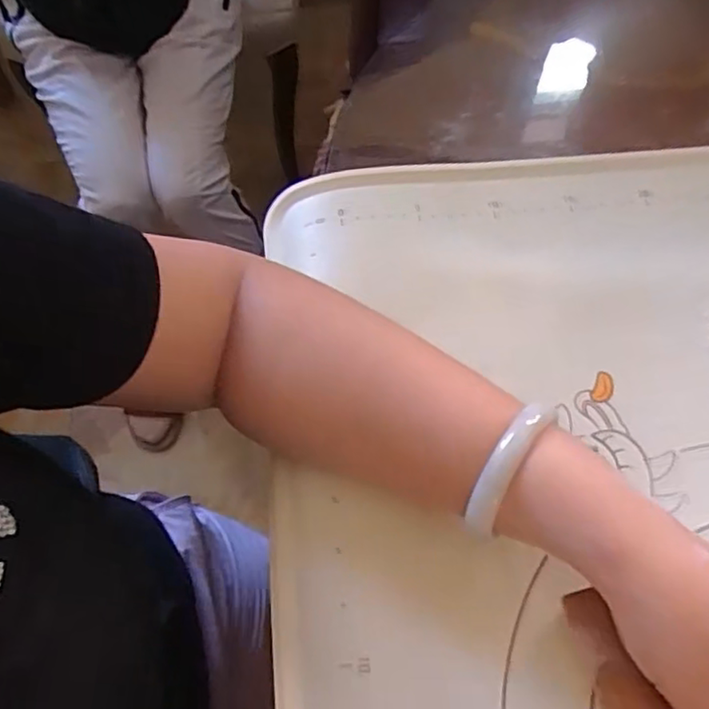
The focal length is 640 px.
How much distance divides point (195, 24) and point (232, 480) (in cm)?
73.9

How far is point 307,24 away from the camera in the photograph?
1314 millimetres

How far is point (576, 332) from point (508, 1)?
346 millimetres

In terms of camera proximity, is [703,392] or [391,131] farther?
[391,131]

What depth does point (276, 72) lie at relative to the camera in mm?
1225

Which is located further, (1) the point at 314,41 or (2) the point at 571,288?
(1) the point at 314,41

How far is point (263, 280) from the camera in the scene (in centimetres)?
32.6

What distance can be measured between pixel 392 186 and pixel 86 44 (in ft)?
2.24

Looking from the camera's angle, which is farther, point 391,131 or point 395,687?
point 391,131

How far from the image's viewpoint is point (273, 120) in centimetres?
138.4

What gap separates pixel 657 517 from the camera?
0.26m

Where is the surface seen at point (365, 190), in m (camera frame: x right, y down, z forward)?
(0.007, -0.107, 0.417)

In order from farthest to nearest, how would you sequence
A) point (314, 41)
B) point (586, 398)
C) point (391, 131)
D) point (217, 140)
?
point (314, 41) → point (217, 140) → point (391, 131) → point (586, 398)

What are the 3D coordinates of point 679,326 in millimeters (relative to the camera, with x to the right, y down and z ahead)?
(188, -17, 383)

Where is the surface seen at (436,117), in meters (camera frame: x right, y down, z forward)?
(0.058, -0.170, 0.456)

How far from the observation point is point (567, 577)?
0.33 meters

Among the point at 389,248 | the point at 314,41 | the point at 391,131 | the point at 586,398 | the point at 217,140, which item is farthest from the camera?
the point at 314,41

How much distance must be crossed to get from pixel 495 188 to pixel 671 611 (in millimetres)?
273

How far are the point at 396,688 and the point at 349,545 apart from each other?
0.07 meters

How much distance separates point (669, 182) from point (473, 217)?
134 mm

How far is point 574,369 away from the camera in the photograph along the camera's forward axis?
0.37m

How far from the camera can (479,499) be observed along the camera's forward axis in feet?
0.90

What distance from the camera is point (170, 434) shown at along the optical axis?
1.14 m
